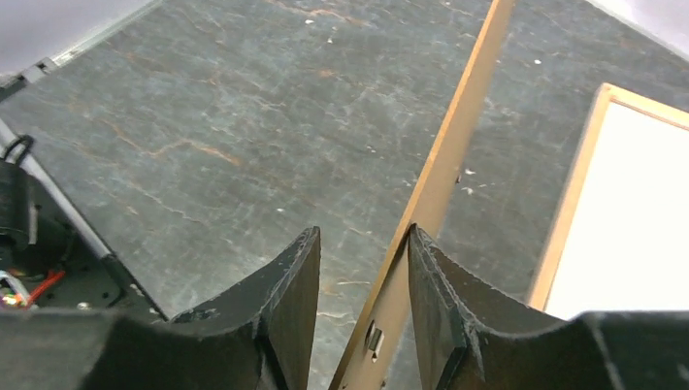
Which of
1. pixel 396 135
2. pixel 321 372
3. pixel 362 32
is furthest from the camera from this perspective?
pixel 362 32

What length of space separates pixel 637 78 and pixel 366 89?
0.368 meters

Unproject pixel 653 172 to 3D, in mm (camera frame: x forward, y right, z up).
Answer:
(482, 374, 27)

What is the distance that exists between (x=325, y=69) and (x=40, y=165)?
1.207ft

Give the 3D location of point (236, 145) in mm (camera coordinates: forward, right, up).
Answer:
(522, -132, 61)

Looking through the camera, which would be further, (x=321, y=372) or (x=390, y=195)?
(x=390, y=195)

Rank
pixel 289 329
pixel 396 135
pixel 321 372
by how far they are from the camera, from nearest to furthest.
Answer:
pixel 289 329 < pixel 321 372 < pixel 396 135

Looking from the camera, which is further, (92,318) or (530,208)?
(530,208)

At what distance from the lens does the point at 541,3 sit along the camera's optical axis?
59.9 centimetres

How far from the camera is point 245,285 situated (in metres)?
0.094

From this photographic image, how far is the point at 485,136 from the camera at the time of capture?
51.3 centimetres

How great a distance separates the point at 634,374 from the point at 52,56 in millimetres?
740

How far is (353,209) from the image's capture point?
0.482 m

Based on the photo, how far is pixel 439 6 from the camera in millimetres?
601

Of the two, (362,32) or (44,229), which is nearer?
(44,229)

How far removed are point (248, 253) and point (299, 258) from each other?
0.370 metres

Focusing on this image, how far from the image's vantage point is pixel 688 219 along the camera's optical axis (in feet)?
1.504

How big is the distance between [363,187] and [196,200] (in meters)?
0.193

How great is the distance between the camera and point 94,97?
55.8 cm

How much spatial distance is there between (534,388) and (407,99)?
0.519 metres

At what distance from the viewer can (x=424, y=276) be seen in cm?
10.4

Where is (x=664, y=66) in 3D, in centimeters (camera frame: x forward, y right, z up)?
(54.6, 44.1, 17.7)

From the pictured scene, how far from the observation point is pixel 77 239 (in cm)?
47.2
